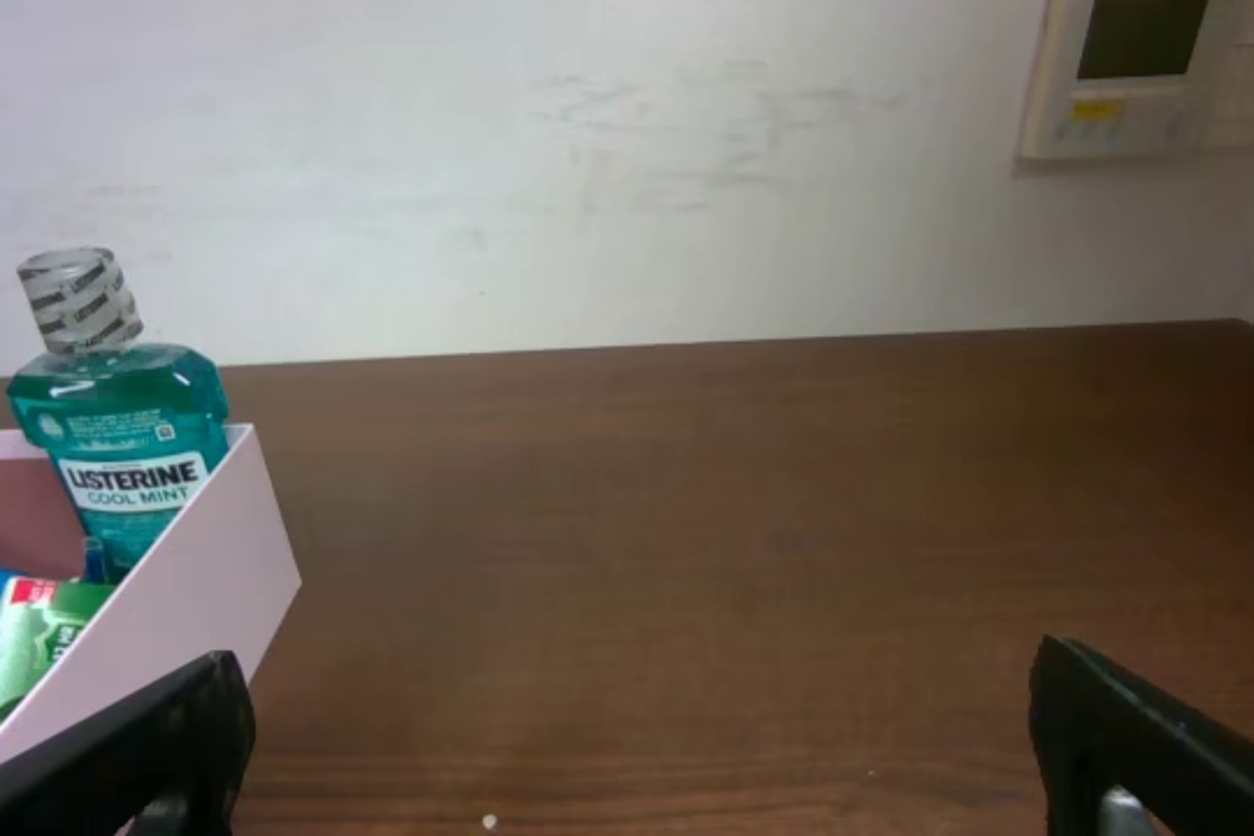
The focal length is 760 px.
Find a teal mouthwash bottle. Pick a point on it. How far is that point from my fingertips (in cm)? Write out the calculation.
Where the fingertips would meet: at (609, 692), depth ≈ 9.5 cm
Teal mouthwash bottle: at (114, 398), depth ≈ 28.5 cm
Ahead = object depth − fingertip depth = 28.5 − 9.5 = 19.0 cm
Right of the fingertips ≈ -18.9 cm
Down from the fingertips ≈ -4.1 cm
Distance = √(ahead² + right² + down²) = √(19.0² + (-18.9)² + (-4.1)²) = 27.1 cm
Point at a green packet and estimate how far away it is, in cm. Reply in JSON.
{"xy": [47, 607], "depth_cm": 27.5}
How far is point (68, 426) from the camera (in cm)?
28.8
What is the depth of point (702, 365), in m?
0.601
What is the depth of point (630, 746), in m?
0.292
